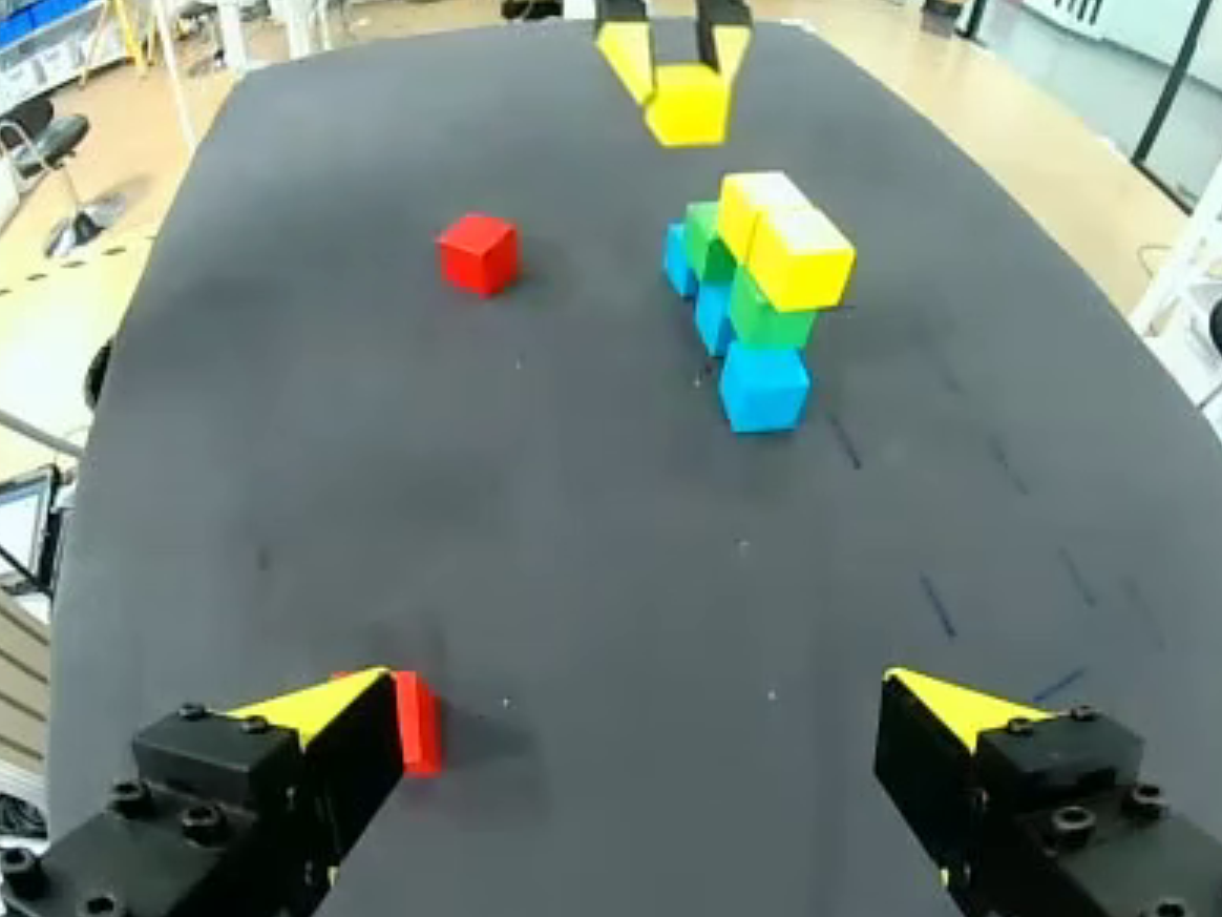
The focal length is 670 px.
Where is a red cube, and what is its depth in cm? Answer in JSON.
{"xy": [477, 250], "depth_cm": 32.2}
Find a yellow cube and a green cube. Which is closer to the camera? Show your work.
Yellow cube: pixel (801, 256), depth: about 24.5 cm
Green cube: pixel (757, 326), depth: about 28.1 cm
Depths: 24.5 < 28.1
Closer: yellow cube
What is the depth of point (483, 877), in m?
0.18
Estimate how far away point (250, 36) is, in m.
2.37
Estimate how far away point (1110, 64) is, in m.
2.90
